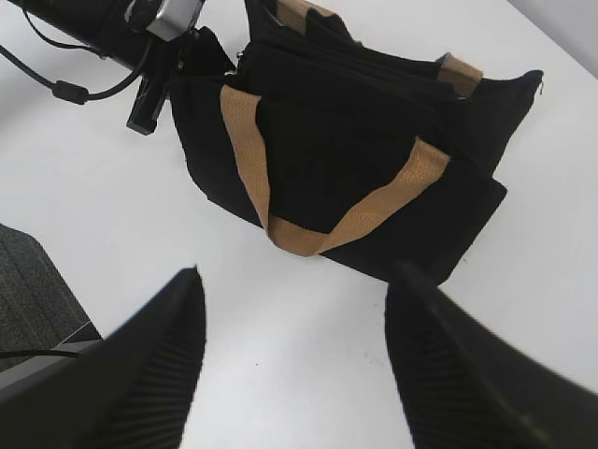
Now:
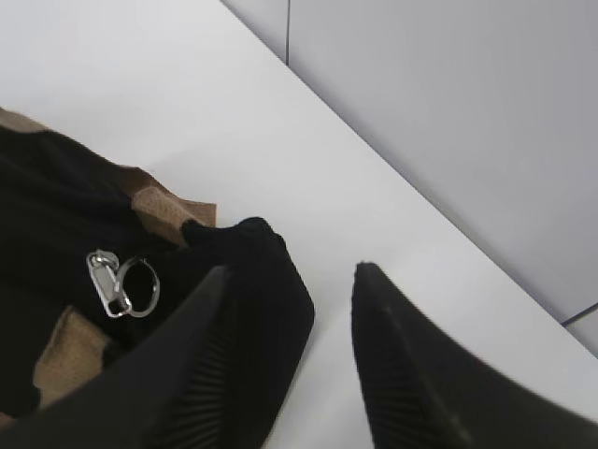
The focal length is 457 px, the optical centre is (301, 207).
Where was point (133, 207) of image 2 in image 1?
[443, 66]
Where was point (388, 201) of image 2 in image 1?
[540, 63]
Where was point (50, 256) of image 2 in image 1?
[401, 102]
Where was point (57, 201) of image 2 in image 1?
[388, 66]
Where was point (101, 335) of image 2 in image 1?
[440, 149]
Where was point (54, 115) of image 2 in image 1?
out of view
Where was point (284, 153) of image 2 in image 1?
[445, 23]
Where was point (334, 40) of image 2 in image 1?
out of view
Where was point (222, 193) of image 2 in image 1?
hidden
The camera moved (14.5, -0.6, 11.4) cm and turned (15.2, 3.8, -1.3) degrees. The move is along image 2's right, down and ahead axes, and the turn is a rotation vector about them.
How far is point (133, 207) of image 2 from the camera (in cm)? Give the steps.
Same point in image 1: (443, 66)
Lens distortion: small
Without the rotation = (443, 66) rotated by (-15.2, -3.8, 1.3) degrees = (407, 195)
Disparity in x = 407 − 133 = 274 px
Pixels from centre = 407 − 301 = 106 px
Depth = (focal length × move right − pixels from centre × move ahead) / disparity = (457 × 14.5 − 106 × 11.4) / 274 = (6626.5 − 1208.4) / 274 = 5418.1 / 274 = 19.8 cm
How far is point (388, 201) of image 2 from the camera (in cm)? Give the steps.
Same point in image 1: (540, 63)
Lens distortion: small
Without the rotation = (540, 63) rotated by (-15.2, -3.8, 1.3) degrees = (495, 196)
Disparity in x = 495 − 388 = 107 px
Pixels from centre = 495 − 301 = 194 px
Depth = (focal length × move right − pixels from centre × move ahead) / disparity = (457 × 14.5 − 194 × 11.4) / 107 = (6626.5 − 2211.6) / 107 = 4414.9 / 107 = 41.3 cm
